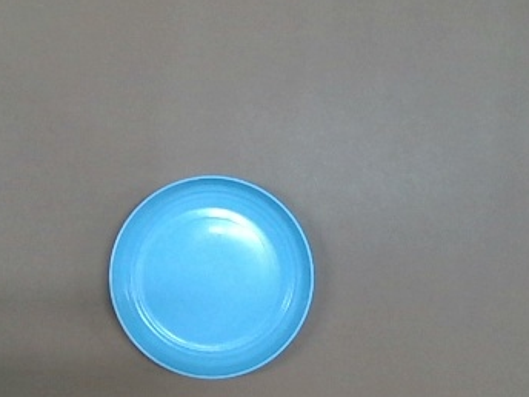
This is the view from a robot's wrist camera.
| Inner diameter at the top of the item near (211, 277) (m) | 0.183 m |
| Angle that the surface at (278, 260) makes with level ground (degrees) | 11° |
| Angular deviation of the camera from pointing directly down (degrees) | 4° |
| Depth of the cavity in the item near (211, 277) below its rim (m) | 0.014 m |
